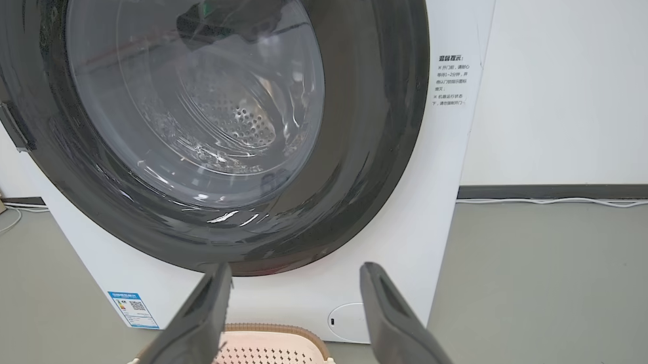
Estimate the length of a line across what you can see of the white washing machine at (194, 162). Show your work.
Real size ≈ 57.2 cm
Edge pixels: (22, 162), (462, 162)
Apparent size = 462 − 22 = 440 px
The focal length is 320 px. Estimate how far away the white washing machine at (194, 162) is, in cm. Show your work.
Distance = focal length × real size / apparent size = 320 × 57.2 / 440 = 41.6 cm
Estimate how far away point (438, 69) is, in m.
0.31
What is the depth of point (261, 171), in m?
0.43
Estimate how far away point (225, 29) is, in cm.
34.7
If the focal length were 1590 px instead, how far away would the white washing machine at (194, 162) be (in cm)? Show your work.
Distance = focal length × real size / apparent size = 1590 × 57.2 / 440 = 206.7 cm
